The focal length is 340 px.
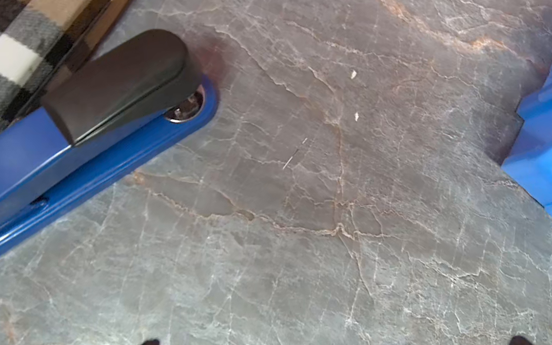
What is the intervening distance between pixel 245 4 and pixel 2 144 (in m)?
0.153

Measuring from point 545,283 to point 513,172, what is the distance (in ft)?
0.289

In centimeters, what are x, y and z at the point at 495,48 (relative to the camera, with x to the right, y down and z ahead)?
(18.0, -9.6, 25.5)

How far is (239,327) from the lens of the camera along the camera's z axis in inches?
8.24

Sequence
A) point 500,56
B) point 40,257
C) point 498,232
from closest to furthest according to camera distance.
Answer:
point 40,257
point 498,232
point 500,56

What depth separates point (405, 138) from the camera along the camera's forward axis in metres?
0.236

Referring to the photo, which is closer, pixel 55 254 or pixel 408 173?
pixel 55 254

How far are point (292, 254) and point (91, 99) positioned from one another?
130mm

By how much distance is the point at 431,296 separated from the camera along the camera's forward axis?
220 millimetres

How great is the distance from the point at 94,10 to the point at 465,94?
24.8 centimetres

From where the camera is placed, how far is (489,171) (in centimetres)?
23.8

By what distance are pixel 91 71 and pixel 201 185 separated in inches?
3.17

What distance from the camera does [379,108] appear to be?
0.782 feet

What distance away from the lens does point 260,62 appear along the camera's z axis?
0.773 ft

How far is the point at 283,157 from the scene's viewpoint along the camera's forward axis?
0.227 meters

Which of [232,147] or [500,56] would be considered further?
[500,56]

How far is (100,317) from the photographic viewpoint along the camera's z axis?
8.08 inches

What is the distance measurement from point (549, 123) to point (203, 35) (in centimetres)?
23.7

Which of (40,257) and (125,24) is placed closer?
(40,257)

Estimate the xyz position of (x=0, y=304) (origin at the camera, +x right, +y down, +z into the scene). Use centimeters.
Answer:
(-13.5, 6.2, 20.3)

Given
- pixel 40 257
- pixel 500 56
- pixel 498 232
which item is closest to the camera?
pixel 40 257

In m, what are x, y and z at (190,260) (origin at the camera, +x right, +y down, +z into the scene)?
(-0.047, 0.047, 0.213)

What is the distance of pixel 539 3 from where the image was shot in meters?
0.267
